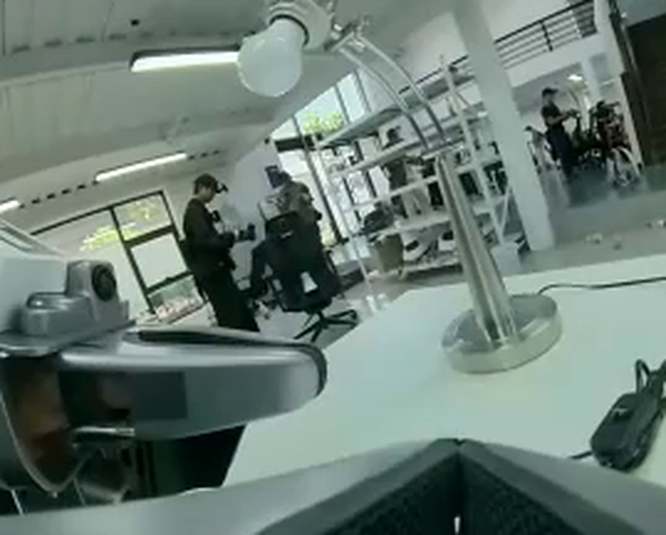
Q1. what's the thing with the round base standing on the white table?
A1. it's a desk lamp with a bare bulb.

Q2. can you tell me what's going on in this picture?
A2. it's a tilted view from a gripper over a white table in a bright, workshop-like room, with people, shelves and an office chair in the background.

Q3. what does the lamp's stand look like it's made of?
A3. it looks like shiny metal, maybe brushed steel.

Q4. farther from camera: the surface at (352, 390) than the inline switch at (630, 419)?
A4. yes

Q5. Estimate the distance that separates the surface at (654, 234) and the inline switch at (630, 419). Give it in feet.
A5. 10.2

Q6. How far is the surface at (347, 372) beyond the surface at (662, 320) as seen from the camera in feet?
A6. 0.9

